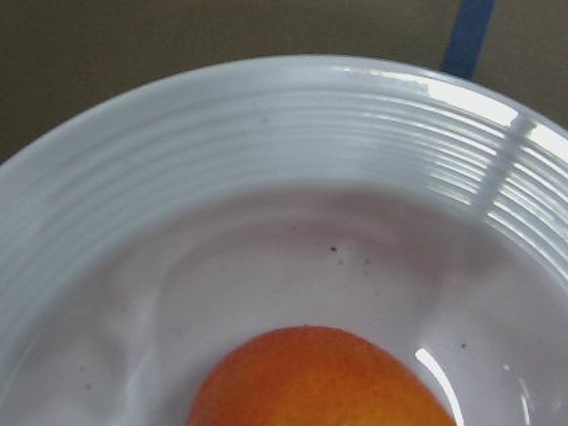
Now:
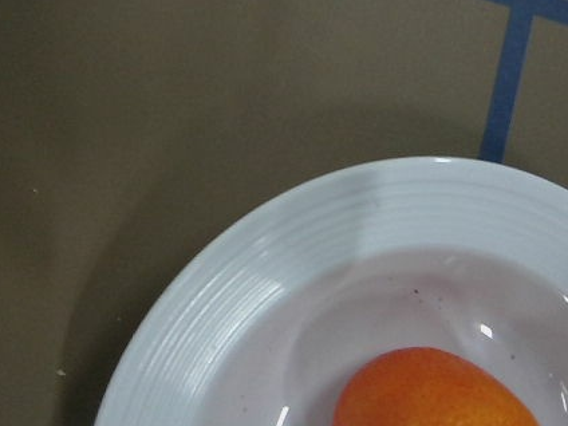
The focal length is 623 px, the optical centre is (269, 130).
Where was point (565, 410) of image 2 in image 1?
[527, 421]
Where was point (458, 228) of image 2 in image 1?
[383, 159]
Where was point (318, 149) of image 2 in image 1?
[219, 55]
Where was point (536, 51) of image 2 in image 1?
out of view
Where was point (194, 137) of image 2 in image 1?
[55, 27]
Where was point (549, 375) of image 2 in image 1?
[512, 375]
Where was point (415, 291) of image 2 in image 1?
[330, 246]
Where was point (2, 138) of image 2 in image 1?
out of view
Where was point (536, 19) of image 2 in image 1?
out of view
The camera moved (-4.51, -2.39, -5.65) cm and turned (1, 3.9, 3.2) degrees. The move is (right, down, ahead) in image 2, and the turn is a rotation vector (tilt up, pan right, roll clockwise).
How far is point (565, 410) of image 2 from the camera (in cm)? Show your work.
In image 1: (527, 421)
Lens distortion: small
Without the rotation = (527, 421) rotated by (-1, -3.9, -3.2) degrees = (496, 413)
Disparity in x = 496 - 565 = -69 px
Pixels from centre = 496 - 269 = 227 px
Depth = (focal length × move right - pixels from centre × move ahead) / disparity = (623 × (-4.51) - 227 × (-5.65)) / (-69) = (-2809.73 - (-1282.55)) / (-69) = -1527.18 / (-69) = 22.1 cm
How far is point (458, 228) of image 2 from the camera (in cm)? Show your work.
In image 1: (383, 159)
Lens distortion: small
Without the rotation = (383, 159) rotated by (-1, -3.9, -3.2) degrees = (341, 164)
Disparity in x = 341 - 458 = -117 px
Pixels from centre = 341 - 269 = 72 px
Depth = (focal length × move right - pixels from centre × move ahead) / disparity = (623 × (-4.51) - 72 × (-5.65)) / (-117) = (-2809.73 - (-406.8)) / (-117) = -2402.93 / (-117) = 20.5 cm
